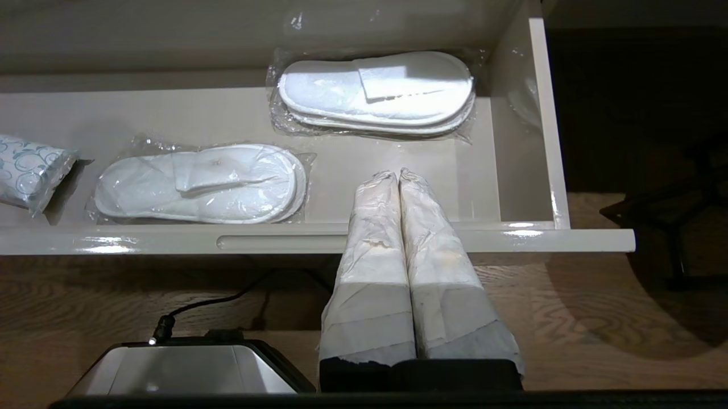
The surface at (286, 182) further away than the surface at (546, 199)? (Y/N) Y
Nearer to camera: the surface at (202, 97), or the surface at (688, 89)? The surface at (202, 97)
How far is the surface at (365, 101) from me, looking through this camera? 51.3cm
Looking at this photo, what's the depth of the surface at (559, 60)? 98.7cm
